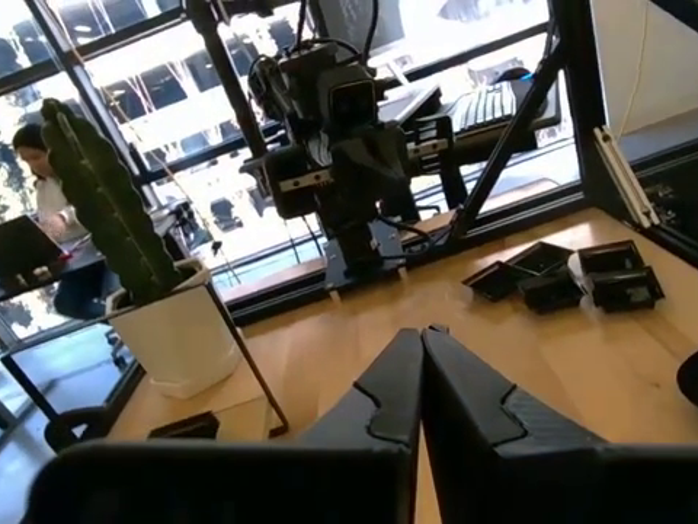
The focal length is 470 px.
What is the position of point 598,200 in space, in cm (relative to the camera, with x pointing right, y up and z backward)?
(35.4, 8.8, -64.6)

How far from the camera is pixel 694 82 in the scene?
8.795ft

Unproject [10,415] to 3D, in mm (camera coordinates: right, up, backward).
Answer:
(-1780, -810, -2566)

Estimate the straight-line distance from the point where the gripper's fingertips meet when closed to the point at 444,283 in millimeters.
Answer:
534

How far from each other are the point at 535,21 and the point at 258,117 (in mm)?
2336

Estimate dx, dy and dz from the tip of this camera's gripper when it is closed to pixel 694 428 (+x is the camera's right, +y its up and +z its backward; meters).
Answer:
(0.230, -0.099, -0.209)

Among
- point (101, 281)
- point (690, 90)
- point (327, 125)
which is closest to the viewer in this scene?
point (327, 125)

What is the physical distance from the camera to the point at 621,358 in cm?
39.9

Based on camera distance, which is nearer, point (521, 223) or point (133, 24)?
point (521, 223)

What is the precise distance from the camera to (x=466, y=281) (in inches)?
23.16

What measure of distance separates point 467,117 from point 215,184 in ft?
8.218

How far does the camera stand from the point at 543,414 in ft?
0.207

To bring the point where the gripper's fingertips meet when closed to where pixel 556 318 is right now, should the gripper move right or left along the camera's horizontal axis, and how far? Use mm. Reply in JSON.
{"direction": "right", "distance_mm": 201}

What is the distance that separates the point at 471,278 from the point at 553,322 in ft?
0.426

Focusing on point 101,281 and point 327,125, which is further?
point 101,281

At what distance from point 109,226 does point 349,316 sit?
1.015 feet

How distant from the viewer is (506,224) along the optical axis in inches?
26.60

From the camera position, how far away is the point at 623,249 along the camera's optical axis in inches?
20.11

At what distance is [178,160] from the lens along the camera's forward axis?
320.1cm

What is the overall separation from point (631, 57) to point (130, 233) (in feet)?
9.897

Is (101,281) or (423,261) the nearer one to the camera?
(423,261)

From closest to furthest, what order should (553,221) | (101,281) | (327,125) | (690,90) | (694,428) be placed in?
(694,428), (327,125), (553,221), (101,281), (690,90)

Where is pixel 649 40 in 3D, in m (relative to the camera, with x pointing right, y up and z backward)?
(1.745, 1.290, -2.618)

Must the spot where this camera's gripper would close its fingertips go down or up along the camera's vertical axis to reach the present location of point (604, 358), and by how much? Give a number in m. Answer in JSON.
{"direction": "down", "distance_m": 0.067}

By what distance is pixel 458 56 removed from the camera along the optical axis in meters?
2.849

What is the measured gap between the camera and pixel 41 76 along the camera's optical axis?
298.3 centimetres

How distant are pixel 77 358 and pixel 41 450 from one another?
0.912 metres
